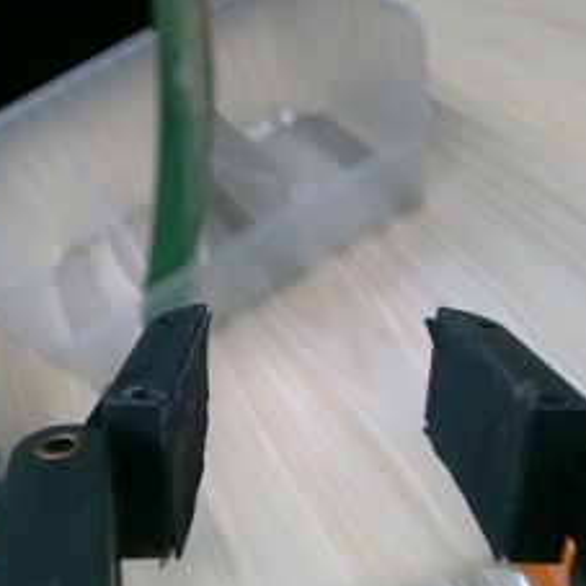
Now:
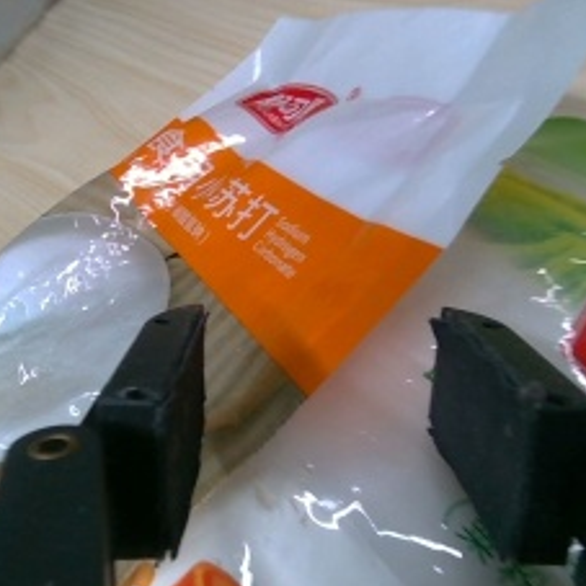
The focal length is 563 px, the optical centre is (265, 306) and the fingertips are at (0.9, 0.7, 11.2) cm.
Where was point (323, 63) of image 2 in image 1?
out of view
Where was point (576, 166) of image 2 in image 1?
out of view
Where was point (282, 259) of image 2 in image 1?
out of view
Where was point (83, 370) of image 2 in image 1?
out of view
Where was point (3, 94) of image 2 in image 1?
[332, 300]
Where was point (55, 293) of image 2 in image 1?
out of view
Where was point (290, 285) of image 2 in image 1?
out of view
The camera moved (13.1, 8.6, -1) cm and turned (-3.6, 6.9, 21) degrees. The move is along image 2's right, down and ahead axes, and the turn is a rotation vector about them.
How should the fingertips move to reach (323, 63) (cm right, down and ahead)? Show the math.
Match in image 1: out of view, so can't triangulate
Depth ≈ 18.3 cm
Right of the camera = (x - centre x) · depth / focal length = (323 - 265) · 18.3 / 563 = 1.9 cm
Down from the camera = (y - centre y) · depth / focal length = (63 - 306) · 18.3 / 563 = -7.9 cm
Offset = (right, down, depth) - fingertips = (1.9, -7.9, 18.3) - (0.9, 0.7, 11.2) = (1.0, -8.6, 7.1) cm
Between the fingers? no
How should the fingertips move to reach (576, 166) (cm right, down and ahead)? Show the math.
Match in image 1: out of view, so can't triangulate
Depth ≈ 13.5 cm
Right of the camera = (x - centre x) · depth / focal length = (576 - 265) · 13.5 / 563 = 7.5 cm
Down from the camera = (y - centre y) · depth / focal length = (166 - 306) · 13.5 / 563 = -3.4 cm
Offset = (right, down, depth) - fingertips = (7.5, -3.4, 13.5) - (0.9, 0.7, 11.2) = (6.6, -4.1, 2.3) cm
Between the fingers? no
